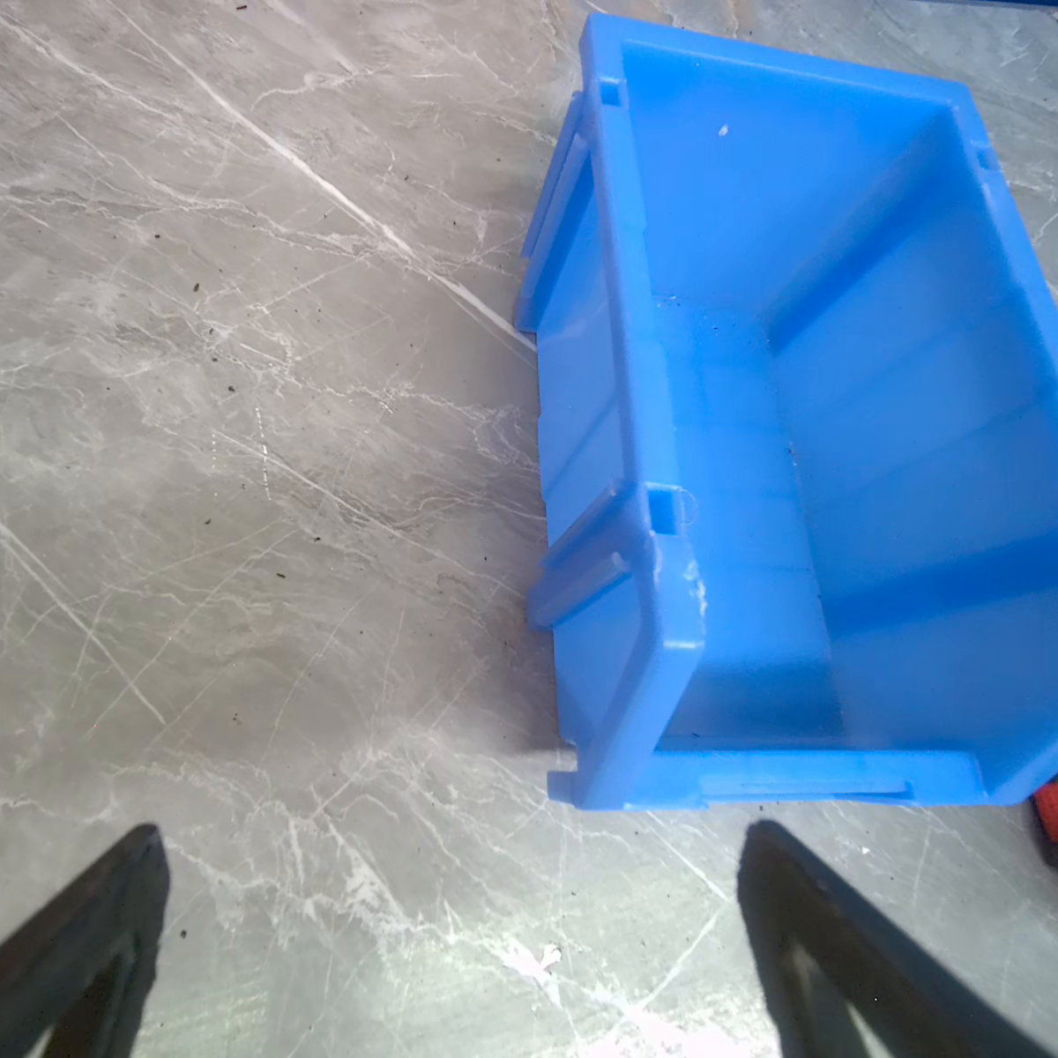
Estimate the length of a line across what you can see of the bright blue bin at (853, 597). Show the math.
True span ≈ 24.1 cm
Opposite edges: (838, 63), (869, 800)
Apparent span = sqrt((869 - 838)^2 + (800 - 63)^2) = 738 px
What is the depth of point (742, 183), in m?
0.25
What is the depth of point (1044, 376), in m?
0.19
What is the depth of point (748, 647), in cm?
25.6
